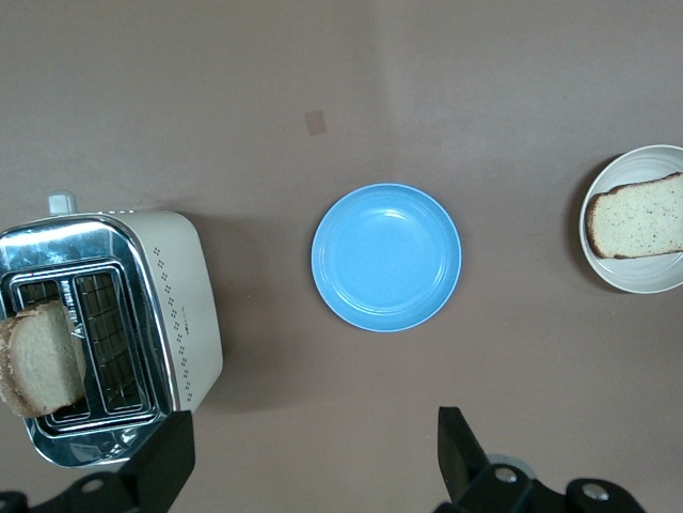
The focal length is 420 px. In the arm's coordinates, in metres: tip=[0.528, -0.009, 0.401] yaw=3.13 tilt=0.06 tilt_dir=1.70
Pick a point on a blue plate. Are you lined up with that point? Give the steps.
Blue plate: pixel (385, 255)
Spot straight below the gripper: (334, 262)
Gap right in the picture ≈ 0.069 m
Gap up in the picture ≈ 0.007 m
Picture right, in the arm's axes = (cos(yaw), sin(yaw)) = (cos(3.13), sin(3.13)) = (-1.000, 0.012)
Picture up, in the arm's axes = (-sin(yaw), cos(yaw)) = (-0.012, -1.000)
Move = gap right × picture right + gap up × picture up = 0.069 × (-1.000, 0.012) + 0.007 × (-0.012, -1.000) = (-0.069, -0.006) m
Target = tip + move = (0.528, -0.009) + (-0.069, -0.006) = (0.459, -0.015) m
Distance to move = √((-0.069)² + (-0.006)²) = 0.069 m
Lined up (within 0.02 m)? 0.069 ≥ 0.02, so no
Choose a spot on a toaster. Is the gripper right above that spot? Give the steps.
Toaster: pixel (126, 269)
Spot straight below the gripper: (334, 262)
Gap right in the picture ≈ -0.191 m
Gap up in the picture ≈ 0.025 m
Picture right, in the arm's axes = (cos(yaw), sin(yaw)) = (cos(3.13), sin(3.13)) = (-1.000, 0.012)
Picture up, in the arm's axes = (-sin(yaw), cos(yaw)) = (-0.012, -1.000)
Move = gap right × picture right + gap up × picture up = -0.191 × (-1.000, 0.012) + 0.025 × (-0.012, -1.000) = (0.191, -0.027) m
Target = tip + move = (0.528, -0.009) + (0.191, -0.027) = (0.719, -0.036) m
Distance to move = √(0.191² + (-0.027)²) = 0.193 m
Lined up (within 0.02 m)? 0.193 ≥ 0.02, so no
